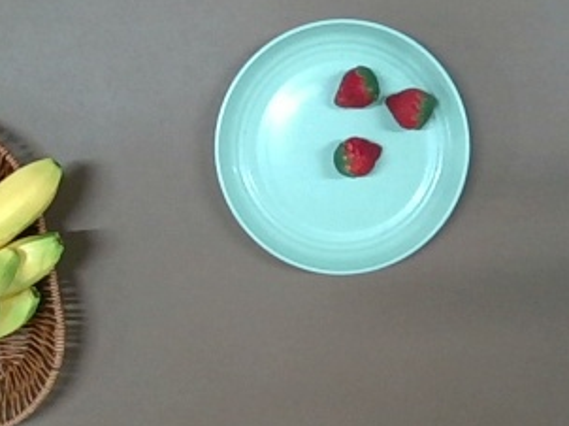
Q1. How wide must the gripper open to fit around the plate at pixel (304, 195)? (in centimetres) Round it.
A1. Approx. 20 cm.

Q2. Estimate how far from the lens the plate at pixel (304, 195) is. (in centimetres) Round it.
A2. Approx. 60 cm.

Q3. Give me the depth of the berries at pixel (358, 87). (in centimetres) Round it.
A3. Approx. 55 cm.

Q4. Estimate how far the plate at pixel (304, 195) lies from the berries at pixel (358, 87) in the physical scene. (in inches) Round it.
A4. Approx. 4 in.

